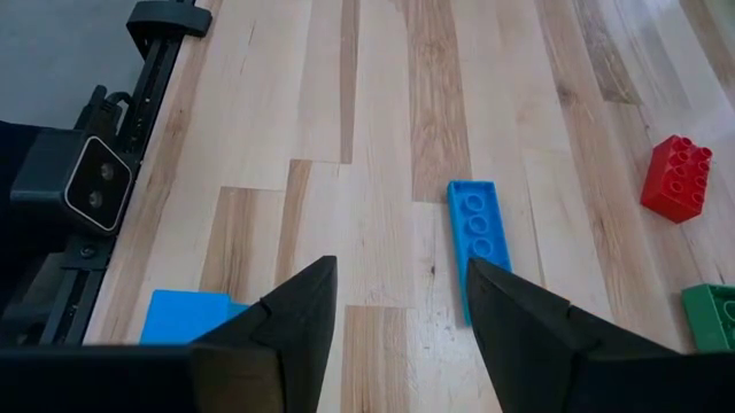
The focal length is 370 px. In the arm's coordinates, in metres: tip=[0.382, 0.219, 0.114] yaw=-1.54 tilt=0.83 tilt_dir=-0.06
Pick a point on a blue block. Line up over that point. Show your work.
Blue block: at (478, 234)
Spot straight below the gripper: (363, 334)
Offset right in the picture ≈ 0.075 m
Offset up in the picture ≈ 0.063 m
Picture right, in the arm's axes = (cos(yaw), sin(yaw)) = (cos(-1.54), sin(-1.54)) = (0.031, -1.000)
Picture up, in the arm's axes = (-sin(yaw), cos(yaw)) = (1.000, 0.031)
Move = offset right · picture right + offset up · picture up = 0.075 · (0.031, -1.000) + 0.063 · (1.000, 0.031) = (0.065, -0.073) m
Target = tip + move = (0.382, 0.219) + (0.065, -0.073) = (0.447, 0.146) m
Distance to move = √(0.065² + (-0.073)²) = 0.098 m
Already lined up (within 0.02 m)? 0.098 ≥ 0.02, so no
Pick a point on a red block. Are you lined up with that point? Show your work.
Red block: at (672, 196)
Spot straight below the gripper: (363, 334)
Offset right in the picture ≈ 0.225 m
Offset up in the picture ≈ 0.097 m
Picture right, in the arm's axes = (cos(yaw), sin(yaw)) = (cos(-1.54), sin(-1.54)) = (0.031, -1.000)
Picture up, in the arm's axes = (-sin(yaw), cos(yaw)) = (1.000, 0.031)
Move = offset right · picture right + offset up · picture up = 0.225 · (0.031, -1.000) + 0.097 · (1.000, 0.031) = (0.104, -0.222) m
Target = tip + move = (0.382, 0.219) + (0.104, -0.222) = (0.486, -0.003) m
Distance to move = √(0.104² + (-0.222)²) = 0.245 m
Lined up (within 0.02 m)? 0.245 ≥ 0.02, so no
